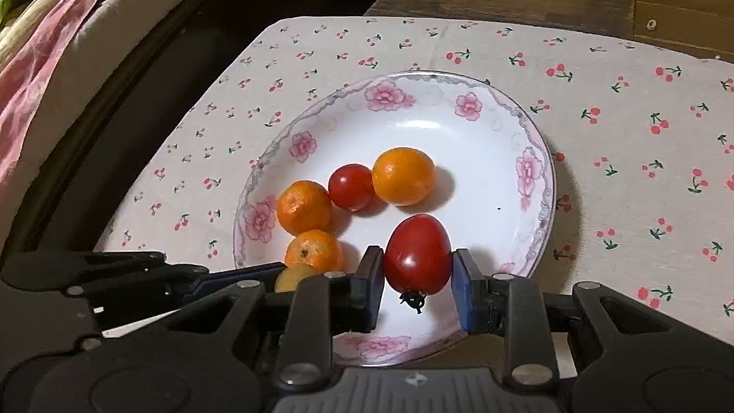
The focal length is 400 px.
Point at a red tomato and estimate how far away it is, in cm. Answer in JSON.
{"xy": [417, 254], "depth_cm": 14.0}
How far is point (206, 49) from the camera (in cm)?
42.4
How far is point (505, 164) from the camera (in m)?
0.221
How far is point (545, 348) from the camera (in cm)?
6.5
